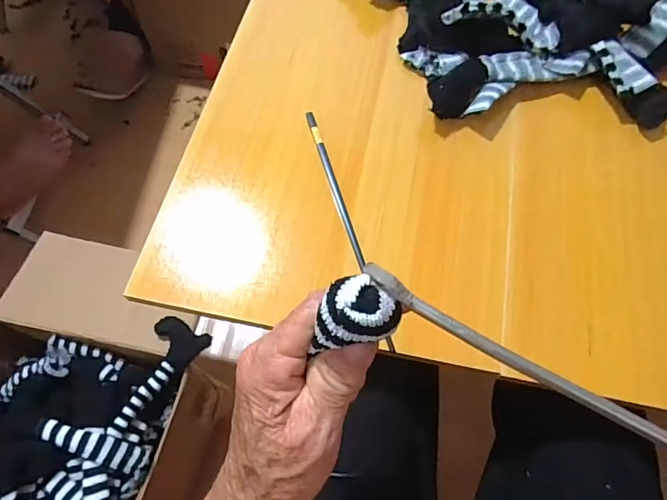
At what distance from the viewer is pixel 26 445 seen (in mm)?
513

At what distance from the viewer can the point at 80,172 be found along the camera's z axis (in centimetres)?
101.6

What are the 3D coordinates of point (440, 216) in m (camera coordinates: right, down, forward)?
(0.092, -0.029, 0.404)

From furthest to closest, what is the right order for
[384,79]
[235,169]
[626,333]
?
[384,79]
[235,169]
[626,333]

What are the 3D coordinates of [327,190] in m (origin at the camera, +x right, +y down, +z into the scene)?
(-0.006, -0.053, 0.413)

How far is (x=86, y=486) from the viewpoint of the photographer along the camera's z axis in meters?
0.507

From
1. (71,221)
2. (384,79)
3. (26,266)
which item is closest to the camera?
(384,79)

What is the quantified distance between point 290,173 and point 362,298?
0.257 metres

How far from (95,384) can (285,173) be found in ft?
1.234

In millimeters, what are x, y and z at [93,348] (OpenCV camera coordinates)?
(-326, 134, 636)

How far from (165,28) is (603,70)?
95.0 centimetres

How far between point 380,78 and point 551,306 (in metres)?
0.271

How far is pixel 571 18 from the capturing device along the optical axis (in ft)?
1.505

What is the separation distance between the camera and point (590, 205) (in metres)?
0.409

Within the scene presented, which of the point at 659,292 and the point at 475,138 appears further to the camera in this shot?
the point at 475,138

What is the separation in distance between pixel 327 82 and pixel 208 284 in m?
0.237

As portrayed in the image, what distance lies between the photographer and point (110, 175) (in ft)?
3.487

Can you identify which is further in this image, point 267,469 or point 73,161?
point 73,161

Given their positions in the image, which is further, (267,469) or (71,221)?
(71,221)

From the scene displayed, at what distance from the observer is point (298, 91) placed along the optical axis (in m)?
0.462

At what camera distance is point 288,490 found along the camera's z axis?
0.213 metres

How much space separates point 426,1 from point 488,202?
0.728 feet

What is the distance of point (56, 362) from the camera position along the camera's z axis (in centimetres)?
54.6
